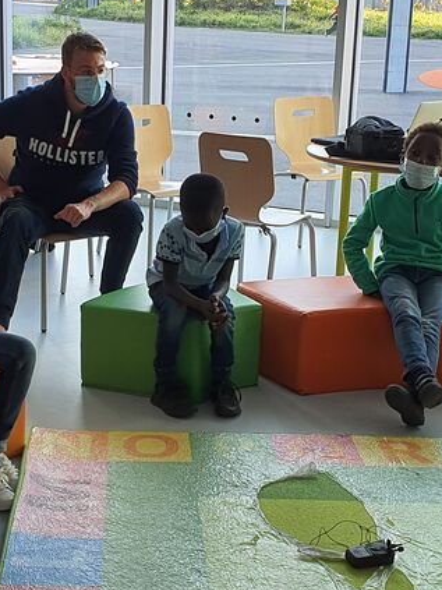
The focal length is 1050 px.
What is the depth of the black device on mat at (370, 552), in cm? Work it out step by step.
Opposite edges: (344, 560), (403, 549)
Physical size ≈ 15.0 cm
Size in pixels = sqrt((403 - 344)^2 + (560 - 549)^2) = 60 px
Distance from the camera = focal length * physical size / size in pixels = 1050 * 15.0 / 60 = 262.5 cm
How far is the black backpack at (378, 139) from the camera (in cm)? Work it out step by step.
Opposite edges: (343, 139), (404, 139)
Physical size ≈ 26.6 cm
Size in pixels = 404 - 343 = 61 px
Distance from the camera = focal length * physical size / size in pixels = 1050 * 26.6 / 61 = 457.9 cm
